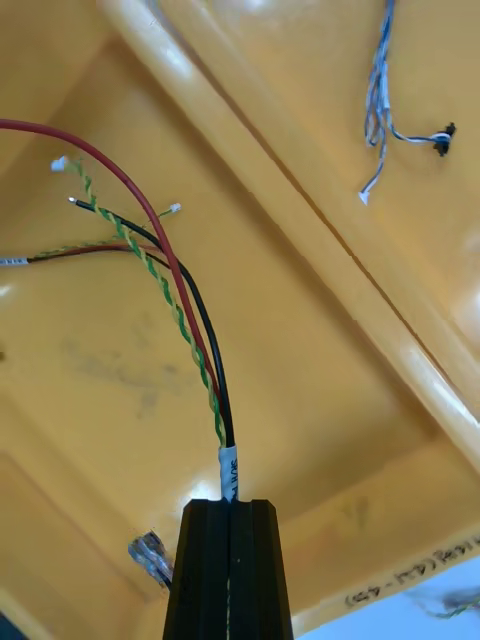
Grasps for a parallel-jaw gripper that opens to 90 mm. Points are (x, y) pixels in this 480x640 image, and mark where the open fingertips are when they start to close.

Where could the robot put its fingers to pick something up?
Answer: [[126, 213], [148, 170]]

